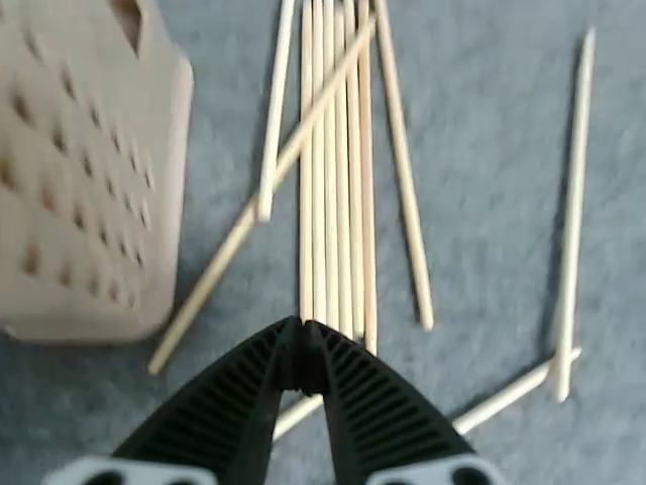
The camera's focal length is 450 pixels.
Question: which is deeper the surface at [373, 110] or the surface at [46, 35]
Use a full sentence.
Answer: When the surface at [373, 110] and the surface at [46, 35] are compared by camera distance, the farther is the surface at [373, 110].

Question: which is deeper the surface at [168, 338] or the surface at [160, 462]
Use a full sentence.
Answer: When the surface at [168, 338] and the surface at [160, 462] are compared by camera distance, the farther is the surface at [168, 338].

Question: which is deeper the surface at [252, 392] or the surface at [125, 263]
Use a full sentence.
Answer: When the surface at [252, 392] and the surface at [125, 263] are compared by camera distance, the farther is the surface at [125, 263].

Question: What is the distance between the camera and the surface at [64, 417]? In millimeters, please. Answer in a sentence.
Answer: The distance from the camera to the surface at [64, 417] comes out to 175 millimetres.

Question: For the log: distance between the surface at [373, 110] and the surface at [168, 338]? In millimeters, please. Use a full sentence.
Answer: The 3D distance between the surface at [373, 110] and the surface at [168, 338] comes to 139 millimetres.

